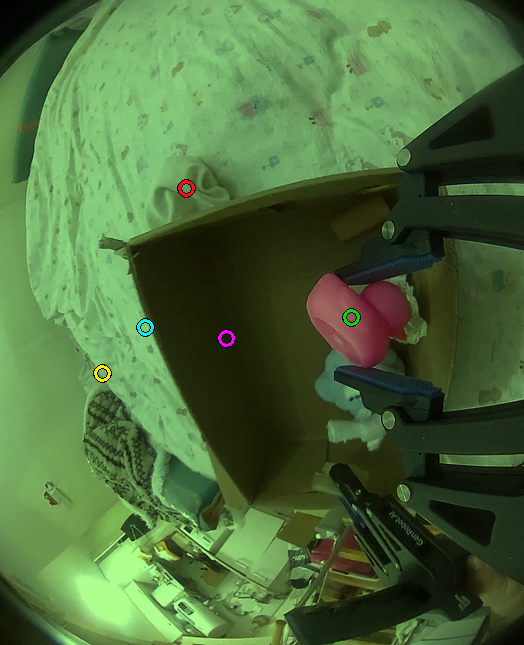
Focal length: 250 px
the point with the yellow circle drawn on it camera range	72.4 cm
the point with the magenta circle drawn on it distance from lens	24.1 cm
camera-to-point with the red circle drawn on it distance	19.8 cm
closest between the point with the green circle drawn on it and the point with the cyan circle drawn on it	The point with the green circle drawn on it
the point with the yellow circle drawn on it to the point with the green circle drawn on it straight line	93.9 cm
